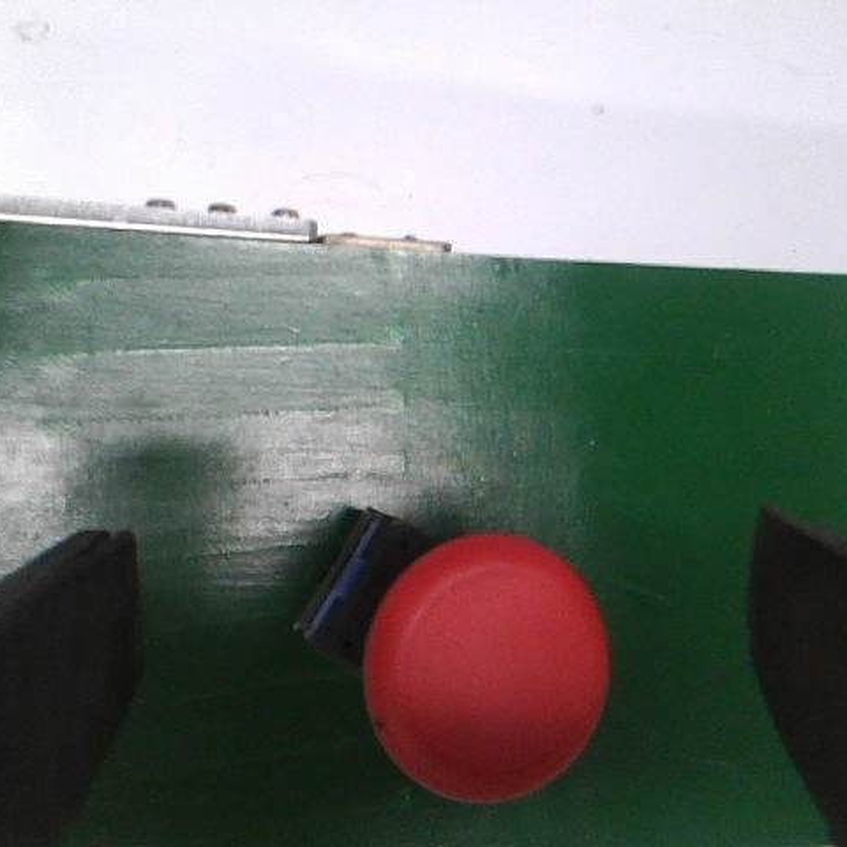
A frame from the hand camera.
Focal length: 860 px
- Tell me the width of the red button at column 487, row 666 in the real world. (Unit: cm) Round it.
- Approx. 4 cm.
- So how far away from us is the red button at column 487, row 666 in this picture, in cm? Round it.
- Approx. 14 cm.
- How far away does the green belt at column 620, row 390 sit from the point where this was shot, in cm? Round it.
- Approx. 22 cm.
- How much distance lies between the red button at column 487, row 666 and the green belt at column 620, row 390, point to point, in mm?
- Approx. 98 mm.
